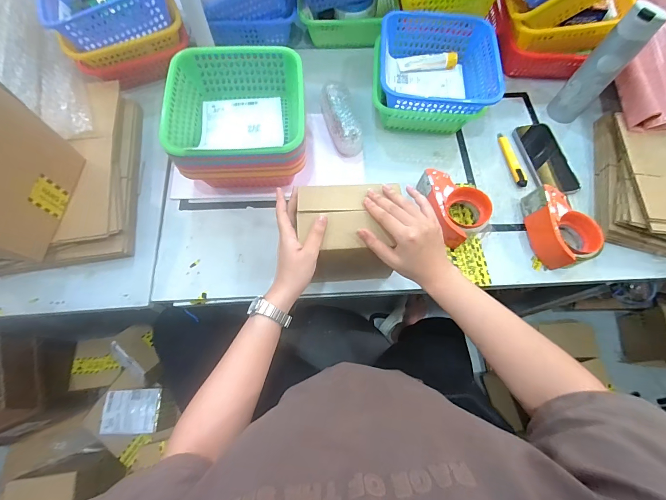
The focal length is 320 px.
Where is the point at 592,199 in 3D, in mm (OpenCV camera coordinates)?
(514, -99, 640)

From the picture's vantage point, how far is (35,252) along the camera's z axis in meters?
0.50

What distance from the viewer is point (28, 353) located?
96.8 centimetres

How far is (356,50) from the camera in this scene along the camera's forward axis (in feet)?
2.47

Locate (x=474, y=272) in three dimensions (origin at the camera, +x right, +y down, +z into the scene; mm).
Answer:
(255, 40, 584)

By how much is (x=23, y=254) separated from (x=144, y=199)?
0.20 meters

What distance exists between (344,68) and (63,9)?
569mm

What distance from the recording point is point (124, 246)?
0.55 m

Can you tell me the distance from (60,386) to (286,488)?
118.1 cm

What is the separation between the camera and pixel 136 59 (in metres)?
0.66

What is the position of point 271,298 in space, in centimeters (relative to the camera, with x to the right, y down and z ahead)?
(-7.7, 6.1, 41.0)

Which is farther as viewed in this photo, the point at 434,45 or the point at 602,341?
the point at 602,341

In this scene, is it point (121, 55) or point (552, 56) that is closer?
point (121, 55)

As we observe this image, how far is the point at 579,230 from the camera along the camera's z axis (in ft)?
1.92

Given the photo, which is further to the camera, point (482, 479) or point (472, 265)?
point (472, 265)

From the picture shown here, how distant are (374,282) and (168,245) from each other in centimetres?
37.8

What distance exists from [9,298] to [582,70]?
3.677 feet

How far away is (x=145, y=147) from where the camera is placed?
0.67 meters

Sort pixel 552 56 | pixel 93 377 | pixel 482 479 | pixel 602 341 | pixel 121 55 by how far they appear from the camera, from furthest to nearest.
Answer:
1. pixel 602 341
2. pixel 93 377
3. pixel 552 56
4. pixel 121 55
5. pixel 482 479

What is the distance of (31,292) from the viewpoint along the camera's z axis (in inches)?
21.76

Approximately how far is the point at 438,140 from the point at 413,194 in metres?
0.32

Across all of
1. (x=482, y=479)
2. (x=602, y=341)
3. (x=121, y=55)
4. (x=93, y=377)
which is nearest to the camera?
(x=482, y=479)

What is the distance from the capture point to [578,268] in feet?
1.95
